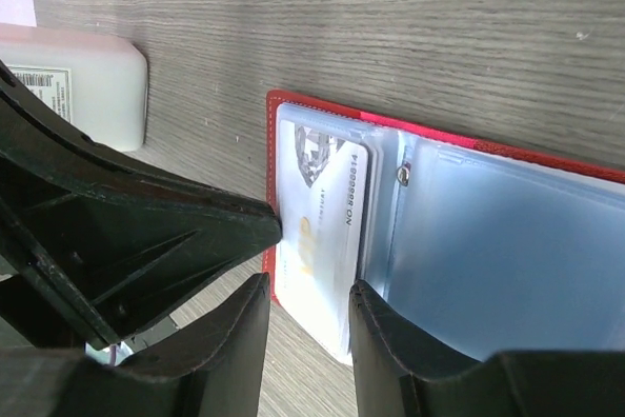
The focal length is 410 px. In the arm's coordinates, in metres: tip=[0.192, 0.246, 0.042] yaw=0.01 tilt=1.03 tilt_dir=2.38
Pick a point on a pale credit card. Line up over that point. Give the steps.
Pale credit card: at (321, 167)
Going straight down, the gripper lands at: (336, 277)
Error right in the picture: about -0.005 m
Error up in the picture: about 0.041 m
Picture right, in the arm's axes = (cos(yaw), sin(yaw)) = (cos(0.01), sin(0.01)) = (1.000, 0.010)
Picture up, in the arm's axes = (-sin(yaw), cos(yaw)) = (-0.010, 1.000)
Move = error right * picture right + error up * picture up = -0.005 * (1.000, 0.010) + 0.041 * (-0.010, 1.000) = (-0.005, 0.041) m
Goal = tip + move = (0.192, 0.246) + (-0.005, 0.041) = (0.187, 0.287) m
Length of the move = sqrt((-0.005)^2 + 0.041^2) = 0.041 m
Lined up before the move (within 0.02 m)? 0.041 >= 0.02, so no
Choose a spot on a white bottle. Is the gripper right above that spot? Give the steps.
White bottle: at (89, 77)
Going straight down, the gripper lands at: (336, 277)
Error right in the picture: about -0.200 m
Error up in the picture: about 0.089 m
Picture right, in the arm's axes = (cos(yaw), sin(yaw)) = (cos(0.01), sin(0.01)) = (1.000, 0.010)
Picture up, in the arm's axes = (-sin(yaw), cos(yaw)) = (-0.010, 1.000)
Move = error right * picture right + error up * picture up = -0.200 * (1.000, 0.010) + 0.089 * (-0.010, 1.000) = (-0.201, 0.087) m
Goal = tip + move = (0.192, 0.246) + (-0.201, 0.087) = (-0.009, 0.333) m
Length of the move = sqrt((-0.201)^2 + 0.087^2) = 0.219 m
Lined up (within 0.02 m)? 0.219 >= 0.02, so no
